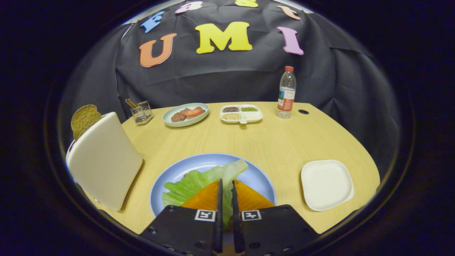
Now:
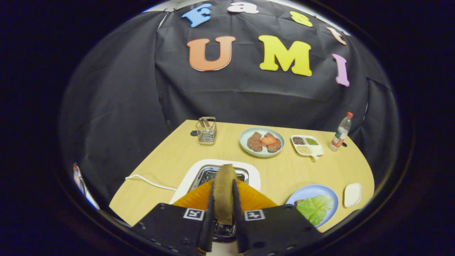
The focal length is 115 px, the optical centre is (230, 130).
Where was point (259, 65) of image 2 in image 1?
[196, 51]
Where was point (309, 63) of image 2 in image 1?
[247, 38]
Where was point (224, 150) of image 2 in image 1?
[151, 127]
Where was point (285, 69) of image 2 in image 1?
[221, 48]
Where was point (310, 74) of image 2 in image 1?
[250, 48]
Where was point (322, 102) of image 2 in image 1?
[272, 73]
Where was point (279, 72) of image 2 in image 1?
[217, 52]
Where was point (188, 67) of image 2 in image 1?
[139, 66]
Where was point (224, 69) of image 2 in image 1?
[166, 61]
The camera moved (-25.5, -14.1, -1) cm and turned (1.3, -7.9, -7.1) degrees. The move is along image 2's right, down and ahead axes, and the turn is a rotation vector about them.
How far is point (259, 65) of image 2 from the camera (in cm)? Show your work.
Match in image 1: (196, 51)
Lens distortion: too large to triangulate
Depth: about 57.2 cm
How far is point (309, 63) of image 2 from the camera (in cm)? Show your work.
Match in image 1: (247, 38)
Lens distortion: too large to triangulate
Depth: about 48.1 cm
